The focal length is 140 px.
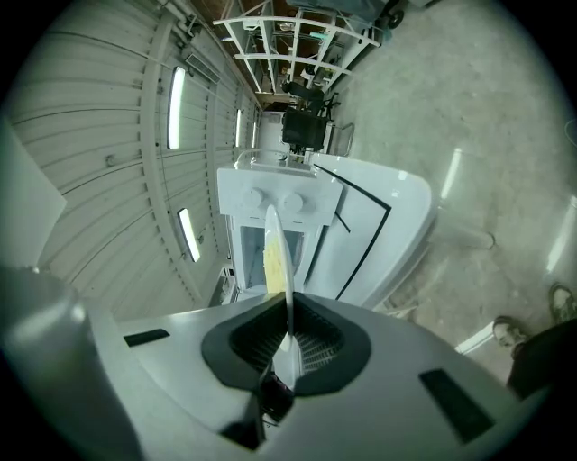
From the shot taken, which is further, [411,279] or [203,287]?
[203,287]

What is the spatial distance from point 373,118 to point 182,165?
123.80 inches

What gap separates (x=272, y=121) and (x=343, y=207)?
4.971 meters

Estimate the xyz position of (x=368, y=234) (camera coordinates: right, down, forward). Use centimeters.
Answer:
(12.2, 0.9, 19.2)

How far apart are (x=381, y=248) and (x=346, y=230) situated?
0.326 feet

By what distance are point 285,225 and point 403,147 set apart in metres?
1.256

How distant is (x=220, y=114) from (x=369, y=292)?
4406 millimetres

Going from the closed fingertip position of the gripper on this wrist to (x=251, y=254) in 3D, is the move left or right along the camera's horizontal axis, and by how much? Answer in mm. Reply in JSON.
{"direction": "left", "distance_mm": 158}

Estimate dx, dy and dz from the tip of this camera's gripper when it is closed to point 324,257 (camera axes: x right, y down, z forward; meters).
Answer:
(0.100, 0.025, 0.247)

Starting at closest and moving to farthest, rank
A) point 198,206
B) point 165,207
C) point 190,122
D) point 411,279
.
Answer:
point 411,279 → point 165,207 → point 190,122 → point 198,206

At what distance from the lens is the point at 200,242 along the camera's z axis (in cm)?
269.5

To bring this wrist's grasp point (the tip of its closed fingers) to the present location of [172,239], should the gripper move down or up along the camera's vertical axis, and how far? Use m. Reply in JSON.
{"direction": "down", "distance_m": 0.142}

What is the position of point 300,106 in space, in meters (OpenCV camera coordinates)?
(0.319, -3.366, 3.004)

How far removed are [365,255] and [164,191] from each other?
275.7 centimetres

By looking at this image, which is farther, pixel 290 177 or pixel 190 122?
pixel 190 122

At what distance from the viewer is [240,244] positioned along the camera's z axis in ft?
1.157

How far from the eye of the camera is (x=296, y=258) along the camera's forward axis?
46.1 centimetres

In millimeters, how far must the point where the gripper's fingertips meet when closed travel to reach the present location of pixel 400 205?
163

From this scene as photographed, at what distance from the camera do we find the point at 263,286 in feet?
1.615

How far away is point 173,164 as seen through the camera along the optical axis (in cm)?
183.9

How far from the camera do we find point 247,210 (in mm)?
265

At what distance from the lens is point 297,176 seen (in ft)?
0.761

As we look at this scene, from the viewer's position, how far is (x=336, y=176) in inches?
12.59

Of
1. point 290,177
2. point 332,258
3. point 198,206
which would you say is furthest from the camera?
point 198,206

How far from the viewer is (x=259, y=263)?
0.593 m

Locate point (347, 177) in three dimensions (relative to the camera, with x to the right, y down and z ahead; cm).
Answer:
(12.3, -10.7, 26.4)

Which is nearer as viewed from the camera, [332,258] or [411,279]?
[332,258]
